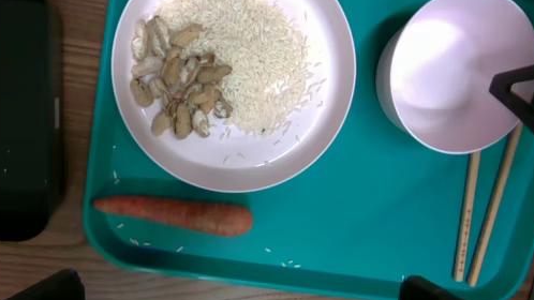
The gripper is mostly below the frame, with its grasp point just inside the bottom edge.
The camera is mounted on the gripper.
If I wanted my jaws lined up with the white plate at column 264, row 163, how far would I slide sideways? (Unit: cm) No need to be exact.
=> right: 2 cm
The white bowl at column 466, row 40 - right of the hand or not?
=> yep
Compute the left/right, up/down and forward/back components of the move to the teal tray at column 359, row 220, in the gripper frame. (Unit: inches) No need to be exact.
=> right: 4 in; down: 4 in; forward: 8 in
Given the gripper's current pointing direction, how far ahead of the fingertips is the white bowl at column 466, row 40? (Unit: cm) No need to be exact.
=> 23 cm
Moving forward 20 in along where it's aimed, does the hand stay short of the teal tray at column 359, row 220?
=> nope
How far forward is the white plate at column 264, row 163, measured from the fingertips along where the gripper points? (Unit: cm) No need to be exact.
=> 20 cm
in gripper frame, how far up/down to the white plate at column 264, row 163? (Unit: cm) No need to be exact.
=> down: 6 cm
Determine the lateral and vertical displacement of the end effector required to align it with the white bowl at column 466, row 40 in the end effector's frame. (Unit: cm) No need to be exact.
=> right: 19 cm; up: 4 cm
